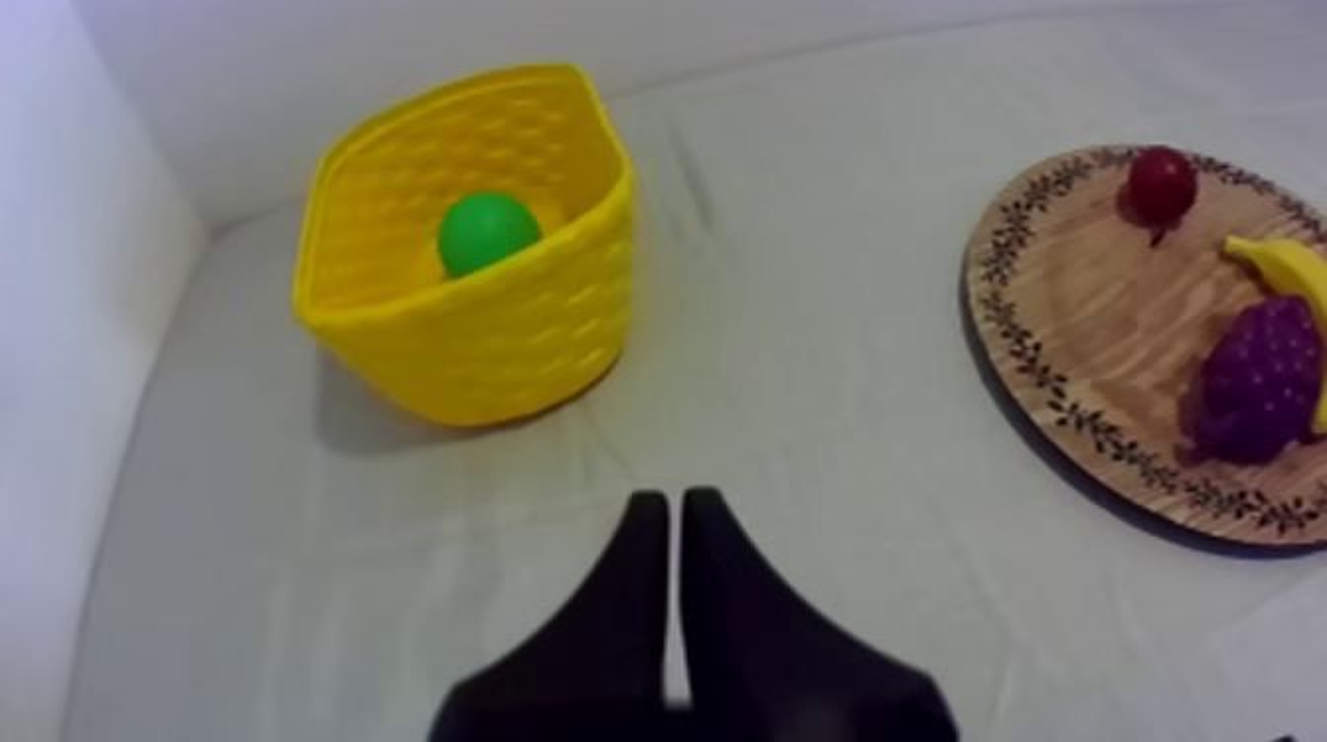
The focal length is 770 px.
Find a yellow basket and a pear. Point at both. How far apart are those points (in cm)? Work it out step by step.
Yellow basket: pixel (496, 336), depth ≈ 37.2 cm
Pear: pixel (486, 231), depth ≈ 46.2 cm
Offset across the image ≈ 7.5 cm
Depth offset = 46.2 − 37.2 = 9.0 cm
Total distance = √(offset across the image² + depth offset²) = √(7.5² + 9.0²) = 11.7 cm
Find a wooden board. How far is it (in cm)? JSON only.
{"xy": [1077, 296], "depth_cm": 41.1}
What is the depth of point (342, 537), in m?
0.41
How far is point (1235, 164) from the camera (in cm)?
46.0
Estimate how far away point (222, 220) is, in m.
0.67
